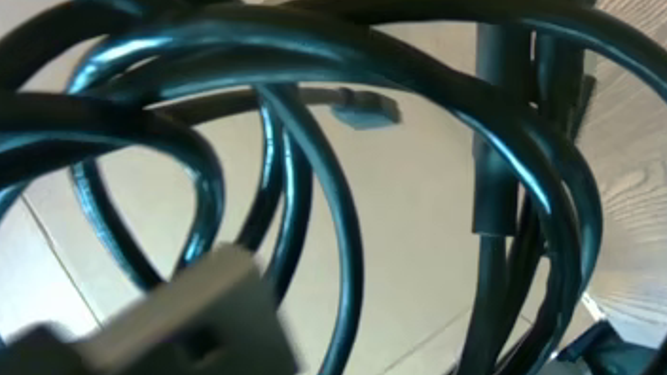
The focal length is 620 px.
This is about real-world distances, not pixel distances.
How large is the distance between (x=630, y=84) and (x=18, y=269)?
1.014 m

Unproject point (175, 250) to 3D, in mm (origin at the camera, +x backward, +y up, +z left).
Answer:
(-1062, -106, 259)

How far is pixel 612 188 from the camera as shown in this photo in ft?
2.100

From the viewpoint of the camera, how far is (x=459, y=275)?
102.0 cm

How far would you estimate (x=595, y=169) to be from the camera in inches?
25.62

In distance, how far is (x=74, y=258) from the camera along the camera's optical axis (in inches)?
42.97

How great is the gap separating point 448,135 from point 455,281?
251mm

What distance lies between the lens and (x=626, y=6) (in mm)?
434

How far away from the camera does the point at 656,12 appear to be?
40.7cm

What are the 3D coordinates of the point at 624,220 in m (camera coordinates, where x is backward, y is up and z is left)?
(-0.667, -0.038, -0.332)

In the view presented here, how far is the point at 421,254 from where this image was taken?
1032 mm

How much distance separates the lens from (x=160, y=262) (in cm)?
106.4

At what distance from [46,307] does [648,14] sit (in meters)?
1.025

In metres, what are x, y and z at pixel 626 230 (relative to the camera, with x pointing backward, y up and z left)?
(-0.677, -0.050, -0.339)

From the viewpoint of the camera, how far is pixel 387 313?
1.027 metres
